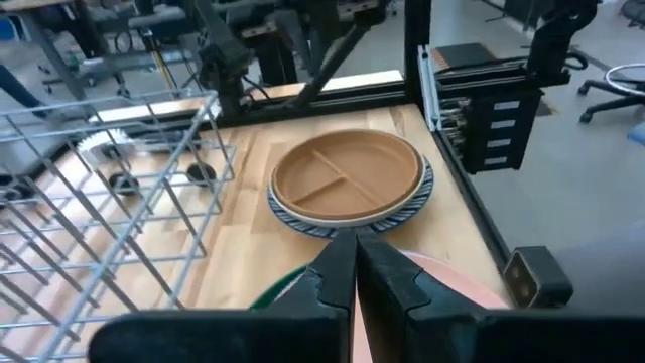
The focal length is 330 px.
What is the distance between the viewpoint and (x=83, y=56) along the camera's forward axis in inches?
122.69

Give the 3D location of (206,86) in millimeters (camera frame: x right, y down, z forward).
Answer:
(-223, -183, 607)

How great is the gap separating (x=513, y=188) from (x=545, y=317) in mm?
1779

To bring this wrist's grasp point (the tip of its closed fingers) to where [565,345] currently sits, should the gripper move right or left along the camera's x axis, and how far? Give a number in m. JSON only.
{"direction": "right", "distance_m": 0.017}

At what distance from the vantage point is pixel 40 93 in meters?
3.54

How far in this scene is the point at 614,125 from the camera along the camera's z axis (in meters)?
1.82

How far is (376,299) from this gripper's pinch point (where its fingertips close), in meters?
0.03

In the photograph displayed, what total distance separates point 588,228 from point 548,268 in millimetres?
1416

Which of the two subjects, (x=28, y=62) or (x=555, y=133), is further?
(x=28, y=62)

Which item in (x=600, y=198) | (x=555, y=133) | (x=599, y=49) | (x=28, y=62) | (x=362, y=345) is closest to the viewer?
(x=362, y=345)

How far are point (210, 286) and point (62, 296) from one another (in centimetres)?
18.0

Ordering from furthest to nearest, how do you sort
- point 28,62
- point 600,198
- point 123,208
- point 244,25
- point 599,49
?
point 28,62 > point 599,49 > point 600,198 > point 123,208 > point 244,25

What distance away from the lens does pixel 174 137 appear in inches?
23.84

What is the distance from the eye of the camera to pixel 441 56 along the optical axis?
9.443ft

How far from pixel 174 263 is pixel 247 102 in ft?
1.21

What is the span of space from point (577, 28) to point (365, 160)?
42.6 centimetres

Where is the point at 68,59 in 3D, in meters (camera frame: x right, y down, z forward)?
(-2.428, -1.174, 3.043)

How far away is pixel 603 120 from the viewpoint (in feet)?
6.16

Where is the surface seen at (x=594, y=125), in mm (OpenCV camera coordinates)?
(1540, -338, 1850)

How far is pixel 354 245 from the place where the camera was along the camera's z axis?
9.0 cm

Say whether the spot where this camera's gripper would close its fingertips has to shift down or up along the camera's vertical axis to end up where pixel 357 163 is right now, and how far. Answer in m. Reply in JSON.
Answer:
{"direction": "up", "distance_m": 0.048}

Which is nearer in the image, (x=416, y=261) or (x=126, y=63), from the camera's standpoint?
(x=416, y=261)

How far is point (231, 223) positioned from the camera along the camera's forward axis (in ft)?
1.44

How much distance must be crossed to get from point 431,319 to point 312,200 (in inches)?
13.88

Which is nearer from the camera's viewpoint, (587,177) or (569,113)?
(587,177)

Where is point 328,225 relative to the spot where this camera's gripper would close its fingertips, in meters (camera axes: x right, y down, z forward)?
(-0.007, 0.025, 0.242)

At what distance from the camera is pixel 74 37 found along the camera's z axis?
2.83m
